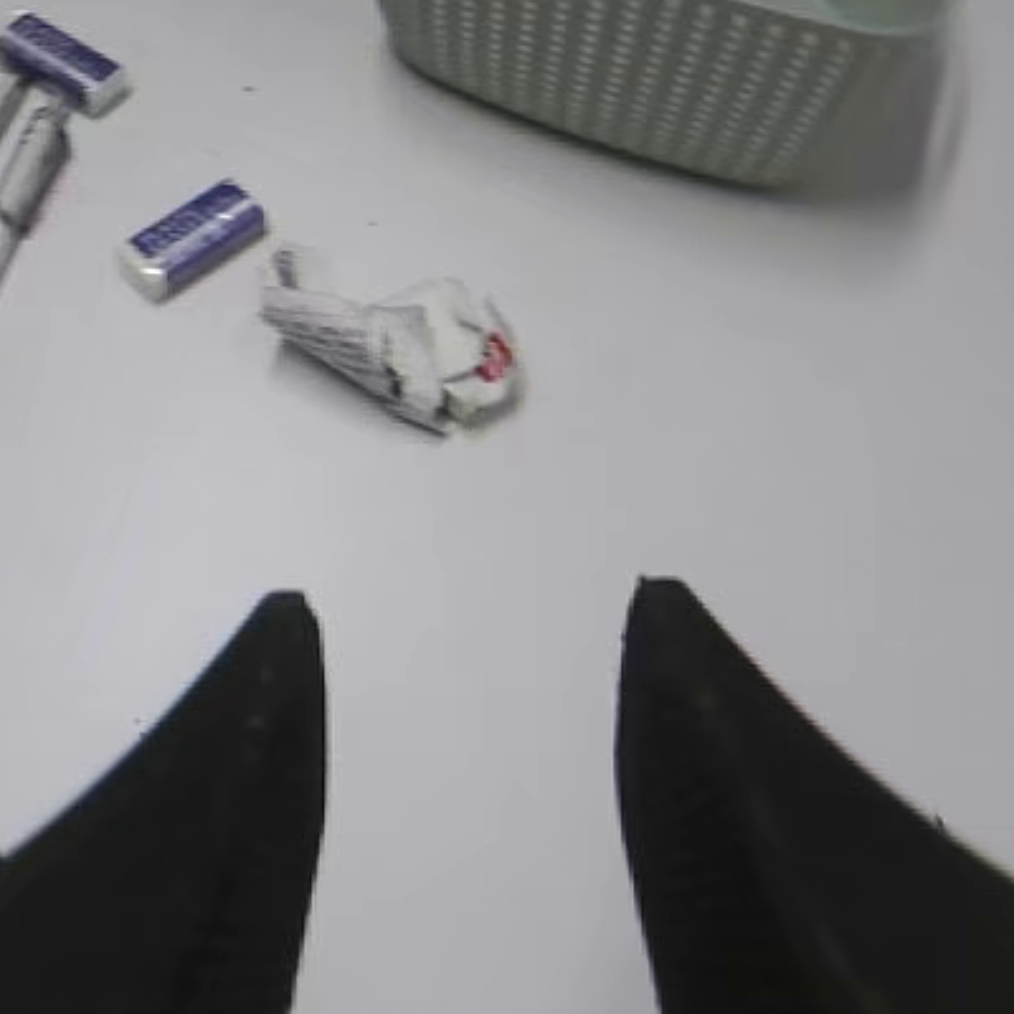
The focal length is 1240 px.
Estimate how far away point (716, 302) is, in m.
0.439
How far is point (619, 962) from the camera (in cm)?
32.9
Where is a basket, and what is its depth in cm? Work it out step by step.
Position in the image: (688, 39)
Endpoints: (389, 30), (946, 30)
Size in pixels = 946 - 389 = 557 px
True size ~ 19.0 cm
Depth = focal length * true size / size in pixels = 1240 * 19.0 / 557 = 42.3 cm
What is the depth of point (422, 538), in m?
0.380
